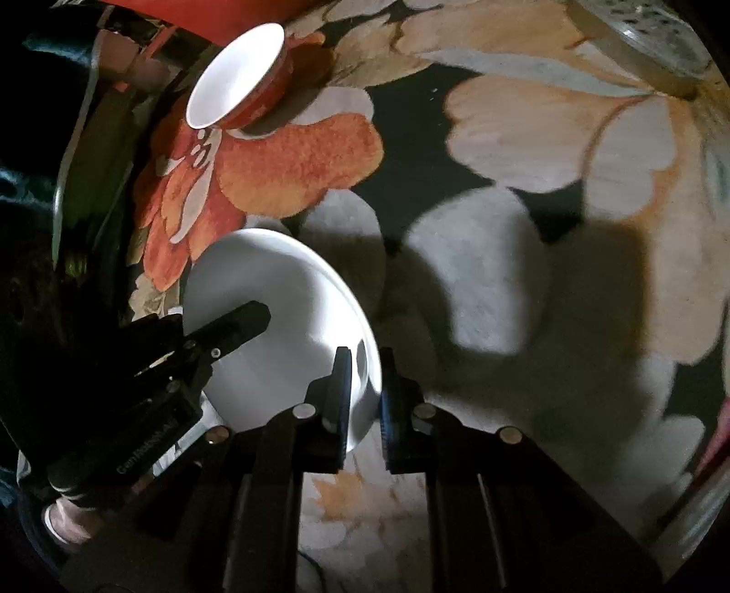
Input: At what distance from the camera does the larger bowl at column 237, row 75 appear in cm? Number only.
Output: 18.2
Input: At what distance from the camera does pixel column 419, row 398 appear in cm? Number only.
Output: 8.8
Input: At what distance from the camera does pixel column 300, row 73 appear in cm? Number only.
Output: 18.2
